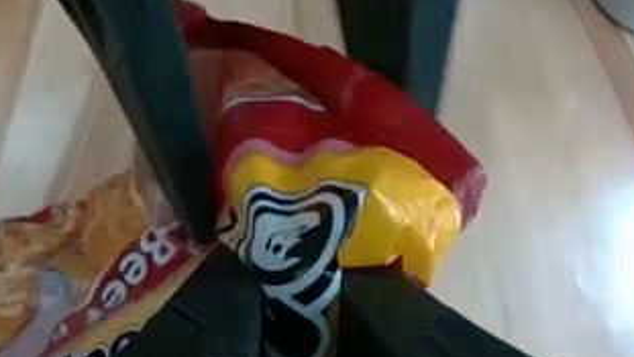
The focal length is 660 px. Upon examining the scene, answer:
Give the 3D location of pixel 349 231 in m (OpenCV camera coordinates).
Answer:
(0.004, 0.007, 0.088)

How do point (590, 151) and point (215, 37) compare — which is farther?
point (590, 151)

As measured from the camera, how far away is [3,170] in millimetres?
183

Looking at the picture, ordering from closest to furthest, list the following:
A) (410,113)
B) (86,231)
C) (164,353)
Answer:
1. (164,353)
2. (410,113)
3. (86,231)

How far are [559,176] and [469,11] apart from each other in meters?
0.090

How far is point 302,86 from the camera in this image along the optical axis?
0.115 m

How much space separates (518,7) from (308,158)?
25.0 cm

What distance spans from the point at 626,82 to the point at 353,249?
26.3cm

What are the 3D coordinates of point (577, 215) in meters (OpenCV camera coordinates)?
(0.092, 0.013, 0.250)

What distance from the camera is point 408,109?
11.0 cm

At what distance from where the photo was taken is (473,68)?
0.281 metres

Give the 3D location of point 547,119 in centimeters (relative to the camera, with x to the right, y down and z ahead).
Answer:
(9.1, -2.4, 27.7)

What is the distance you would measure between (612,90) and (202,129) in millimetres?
243

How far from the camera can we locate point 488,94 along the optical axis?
273 millimetres

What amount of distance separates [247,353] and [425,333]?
18mm

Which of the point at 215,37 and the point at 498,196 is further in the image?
the point at 498,196

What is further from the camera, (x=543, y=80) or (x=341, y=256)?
(x=543, y=80)

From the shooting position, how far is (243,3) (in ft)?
0.850

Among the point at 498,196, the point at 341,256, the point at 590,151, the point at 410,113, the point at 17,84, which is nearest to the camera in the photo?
the point at 341,256

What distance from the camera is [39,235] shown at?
169mm

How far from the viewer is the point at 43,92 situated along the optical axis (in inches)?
7.98

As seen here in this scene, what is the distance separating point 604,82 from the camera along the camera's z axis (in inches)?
11.99

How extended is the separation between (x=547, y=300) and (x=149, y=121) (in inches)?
6.32
